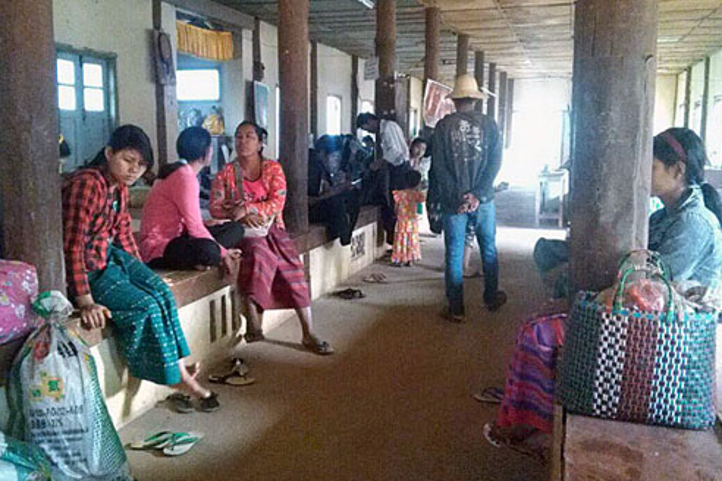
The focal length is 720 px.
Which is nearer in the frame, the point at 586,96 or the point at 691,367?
the point at 691,367

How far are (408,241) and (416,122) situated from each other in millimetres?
16002

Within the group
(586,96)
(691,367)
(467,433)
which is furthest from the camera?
(467,433)

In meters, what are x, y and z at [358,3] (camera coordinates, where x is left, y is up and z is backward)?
(0.04, 3.49, -10.67)

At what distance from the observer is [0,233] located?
8.78 feet

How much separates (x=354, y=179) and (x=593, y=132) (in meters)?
5.05

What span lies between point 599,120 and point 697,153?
467mm

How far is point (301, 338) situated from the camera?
447 cm

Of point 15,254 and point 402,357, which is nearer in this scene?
point 15,254

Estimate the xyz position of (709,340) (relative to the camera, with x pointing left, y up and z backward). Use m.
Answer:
(-1.01, -0.29, -2.12)

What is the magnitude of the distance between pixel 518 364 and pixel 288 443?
1.00 meters

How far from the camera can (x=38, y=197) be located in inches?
104

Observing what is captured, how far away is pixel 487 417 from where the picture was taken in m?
3.24

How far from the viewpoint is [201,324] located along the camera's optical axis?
384cm

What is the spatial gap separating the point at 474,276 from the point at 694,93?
15398mm

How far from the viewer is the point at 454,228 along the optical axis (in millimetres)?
4978

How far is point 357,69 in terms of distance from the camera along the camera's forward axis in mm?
17177

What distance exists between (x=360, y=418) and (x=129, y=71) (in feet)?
22.2

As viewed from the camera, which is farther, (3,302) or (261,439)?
(261,439)

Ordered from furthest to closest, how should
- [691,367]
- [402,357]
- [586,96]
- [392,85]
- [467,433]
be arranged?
[392,85], [402,357], [467,433], [586,96], [691,367]

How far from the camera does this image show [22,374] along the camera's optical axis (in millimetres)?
2306

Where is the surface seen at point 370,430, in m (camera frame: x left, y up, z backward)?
(-0.04, -0.82, -3.08)

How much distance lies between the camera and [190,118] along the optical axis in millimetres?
11212
